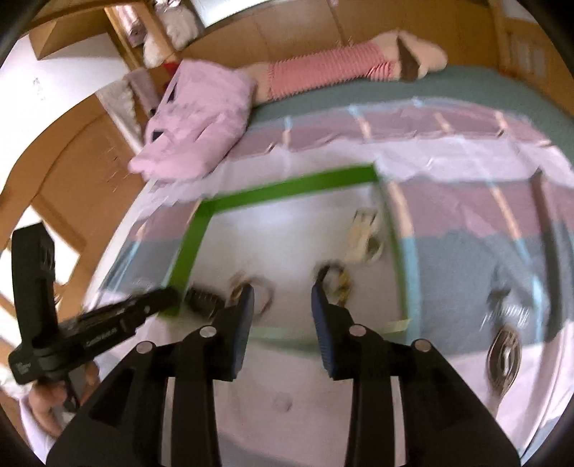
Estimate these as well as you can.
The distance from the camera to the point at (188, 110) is 552 mm.
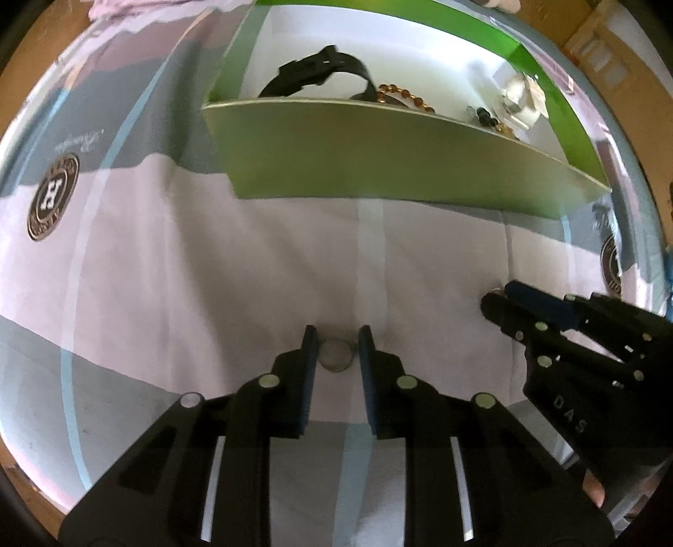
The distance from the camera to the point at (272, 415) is 68 mm.
